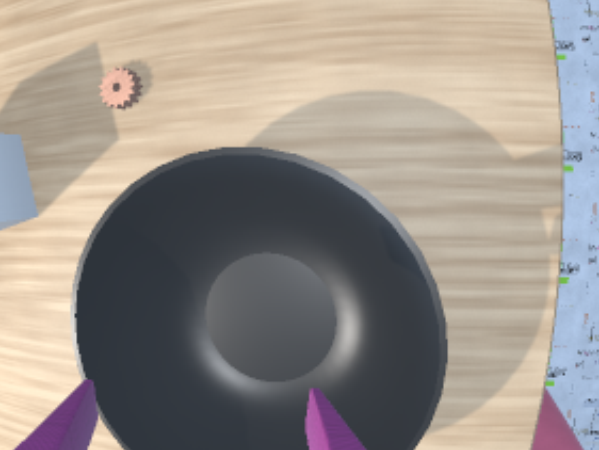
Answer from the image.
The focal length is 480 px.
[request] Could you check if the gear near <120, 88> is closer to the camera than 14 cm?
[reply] no
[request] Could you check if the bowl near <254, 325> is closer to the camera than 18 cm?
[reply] no
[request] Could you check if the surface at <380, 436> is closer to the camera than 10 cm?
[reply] no
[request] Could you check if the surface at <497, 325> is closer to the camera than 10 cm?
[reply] no
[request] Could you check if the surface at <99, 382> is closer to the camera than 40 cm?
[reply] yes
